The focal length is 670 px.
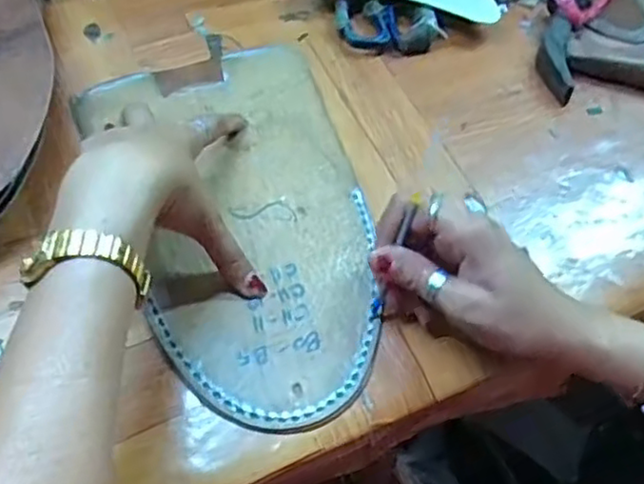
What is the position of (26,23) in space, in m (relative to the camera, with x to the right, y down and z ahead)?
(-0.209, -0.154, 0.471)

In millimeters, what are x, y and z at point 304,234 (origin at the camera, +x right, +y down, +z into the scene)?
(-11, -5, 435)

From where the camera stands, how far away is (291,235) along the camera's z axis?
43.5 cm

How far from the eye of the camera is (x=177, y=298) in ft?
1.34

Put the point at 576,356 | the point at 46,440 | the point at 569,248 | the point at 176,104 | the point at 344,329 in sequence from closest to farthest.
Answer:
the point at 46,440 < the point at 576,356 < the point at 344,329 < the point at 569,248 < the point at 176,104

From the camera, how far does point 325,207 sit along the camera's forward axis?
44.7cm

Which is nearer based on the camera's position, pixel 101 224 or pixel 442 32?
pixel 101 224

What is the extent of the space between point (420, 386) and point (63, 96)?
1.098 ft

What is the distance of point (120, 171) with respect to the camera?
0.31m

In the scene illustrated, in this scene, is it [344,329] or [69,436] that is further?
[344,329]

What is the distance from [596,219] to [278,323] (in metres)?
0.23

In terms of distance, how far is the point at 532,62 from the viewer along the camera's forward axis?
55.1 centimetres

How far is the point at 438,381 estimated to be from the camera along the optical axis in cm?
38.9

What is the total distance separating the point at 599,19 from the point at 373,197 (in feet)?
0.96

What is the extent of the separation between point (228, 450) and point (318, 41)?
0.34 metres

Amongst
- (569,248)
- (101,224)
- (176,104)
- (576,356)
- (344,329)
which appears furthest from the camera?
(176,104)

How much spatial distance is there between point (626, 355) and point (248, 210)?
0.794ft

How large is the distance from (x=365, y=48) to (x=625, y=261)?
10.31 inches

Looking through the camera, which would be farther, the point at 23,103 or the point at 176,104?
the point at 176,104

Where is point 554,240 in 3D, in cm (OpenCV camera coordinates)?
(15.6, -0.1, 44.8)

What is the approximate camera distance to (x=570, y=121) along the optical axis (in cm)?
51.6

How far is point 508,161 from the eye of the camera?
0.49m

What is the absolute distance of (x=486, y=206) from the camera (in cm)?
46.3
